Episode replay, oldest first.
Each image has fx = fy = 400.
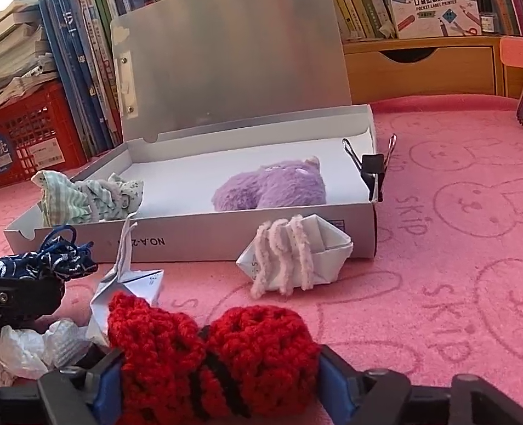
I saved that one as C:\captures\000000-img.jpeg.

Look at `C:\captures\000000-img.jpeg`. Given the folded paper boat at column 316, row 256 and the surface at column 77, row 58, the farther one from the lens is the surface at column 77, row 58.
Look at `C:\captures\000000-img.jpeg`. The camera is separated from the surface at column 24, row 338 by 16.2 cm.
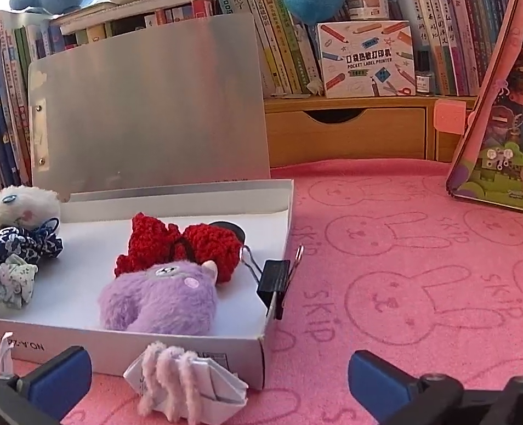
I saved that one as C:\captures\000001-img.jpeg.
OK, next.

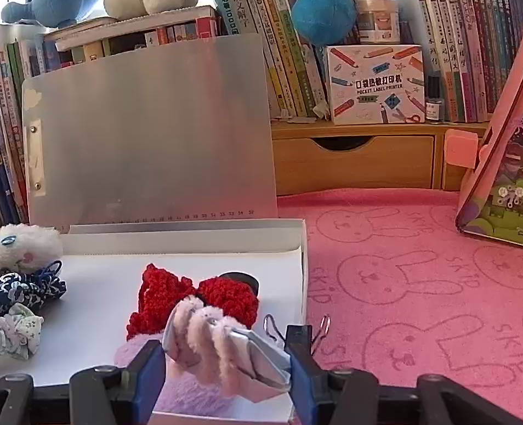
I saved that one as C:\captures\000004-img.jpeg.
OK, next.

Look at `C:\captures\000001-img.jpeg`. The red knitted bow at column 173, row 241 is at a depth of 27.6 cm.
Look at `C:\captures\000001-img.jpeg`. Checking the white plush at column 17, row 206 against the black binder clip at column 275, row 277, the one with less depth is the black binder clip.
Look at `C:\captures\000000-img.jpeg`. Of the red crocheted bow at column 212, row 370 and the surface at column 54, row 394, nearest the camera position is the surface at column 54, row 394.
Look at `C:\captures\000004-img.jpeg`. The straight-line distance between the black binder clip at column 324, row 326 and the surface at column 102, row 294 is 19.6 cm.
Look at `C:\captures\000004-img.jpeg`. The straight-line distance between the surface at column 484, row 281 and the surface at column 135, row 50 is 44.7 cm.
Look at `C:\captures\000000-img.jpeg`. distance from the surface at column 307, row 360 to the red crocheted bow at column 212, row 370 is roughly 3.0 cm
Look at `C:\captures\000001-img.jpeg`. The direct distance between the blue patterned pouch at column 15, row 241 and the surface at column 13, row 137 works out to 29.1 cm.
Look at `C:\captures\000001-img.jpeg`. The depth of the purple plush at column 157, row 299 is 21.9 cm.
